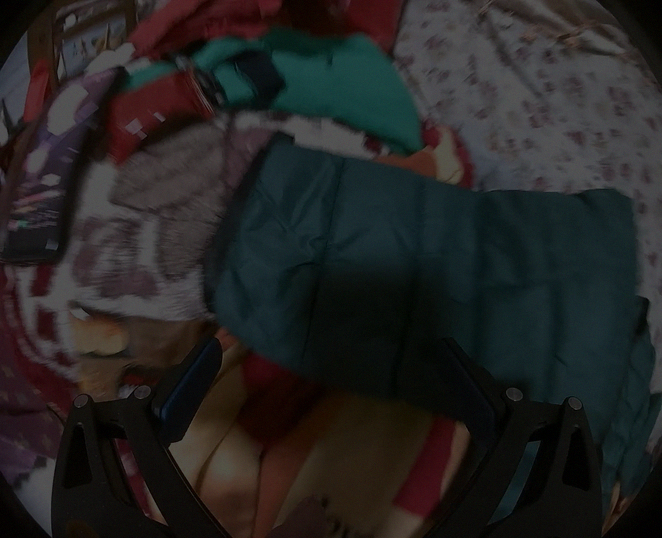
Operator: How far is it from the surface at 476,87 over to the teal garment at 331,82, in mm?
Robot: 249 millimeters.
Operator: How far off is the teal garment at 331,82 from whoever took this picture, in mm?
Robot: 175 millimeters.
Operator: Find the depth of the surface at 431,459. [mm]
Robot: 121 millimeters.
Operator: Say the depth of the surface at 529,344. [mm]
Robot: 89 millimeters.
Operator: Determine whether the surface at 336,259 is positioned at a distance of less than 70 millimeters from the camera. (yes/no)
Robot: No.
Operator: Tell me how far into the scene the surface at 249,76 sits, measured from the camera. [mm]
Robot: 127 millimeters.
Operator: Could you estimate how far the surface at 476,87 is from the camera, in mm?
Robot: 249 millimeters.
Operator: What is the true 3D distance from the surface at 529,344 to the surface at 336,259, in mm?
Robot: 104 millimeters.
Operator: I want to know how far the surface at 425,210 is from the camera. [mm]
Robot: 127 millimeters.
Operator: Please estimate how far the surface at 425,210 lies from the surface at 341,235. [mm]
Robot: 49 millimeters.
